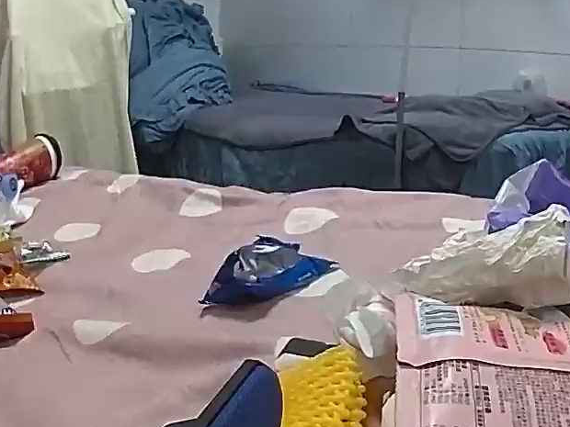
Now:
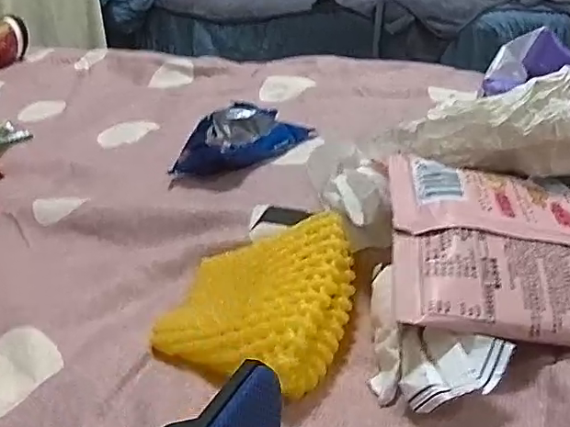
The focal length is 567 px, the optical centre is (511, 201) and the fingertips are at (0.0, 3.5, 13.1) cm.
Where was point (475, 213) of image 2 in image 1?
[470, 346]
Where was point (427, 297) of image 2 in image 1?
[425, 422]
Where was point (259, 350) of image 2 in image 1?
out of view
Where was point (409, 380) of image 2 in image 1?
out of view
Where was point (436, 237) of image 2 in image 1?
[434, 368]
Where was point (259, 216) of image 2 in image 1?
[283, 347]
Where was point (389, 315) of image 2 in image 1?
out of view
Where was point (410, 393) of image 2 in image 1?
out of view
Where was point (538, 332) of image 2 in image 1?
out of view
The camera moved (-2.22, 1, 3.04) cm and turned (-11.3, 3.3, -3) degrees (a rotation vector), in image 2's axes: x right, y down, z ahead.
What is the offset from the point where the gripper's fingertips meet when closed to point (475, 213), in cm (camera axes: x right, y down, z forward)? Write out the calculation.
In image 1: (470, 346)
Lens distortion: small
Corrected for the turn = (470, 346) rotated by (11.3, -3.3, 3) degrees = (434, 229)
Disparity in x = 434 - 475 = -41 px
Pixels from centre = 434 - 511 = -77 px
Depth = (focal length · move right - pixels from centre · move ahead) / disparity = (567 · (-2.22) - (-77) · 3.04) / (-41) = (-1258.74 - (-234.08)) / (-41) = -1024.66 / (-41) = 25.0 cm
Right of the camera = (x - centre x) · depth / focal length = (475 - 511) · 25.0 / 567 = -1.6 cm
Down from the camera = (y - centre y) · depth / focal length = (213 - 201) · 25.0 / 567 = 0.5 cm
From the fingertips = (right, down, depth) - fingertips = (-1.6, 0.5, 25.0) - (0.0, 3.5, 13.1) = (-1.6, -3.0, 11.9) cm
Would closing now pinch that exact spot? no
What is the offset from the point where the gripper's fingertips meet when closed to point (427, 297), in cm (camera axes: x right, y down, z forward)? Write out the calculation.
In image 1: (425, 422)
Lens distortion: too large to triangulate
Depth by eye ≈ 20.5 cm
Right of the camera = (x - centre x) · depth / focal length = (427 - 511) · 20.5 / 567 = -3.0 cm
Down from the camera = (y - centre y) · depth / focal length = (297 - 201) · 20.5 / 567 = 3.5 cm
From the fingertips = (right, down, depth) - fingertips = (-3.0, 3.5, 20.5) - (0.0, 3.5, 13.1) = (-3.0, 0.0, 7.4) cm
Would closing now pinch that exact spot? no
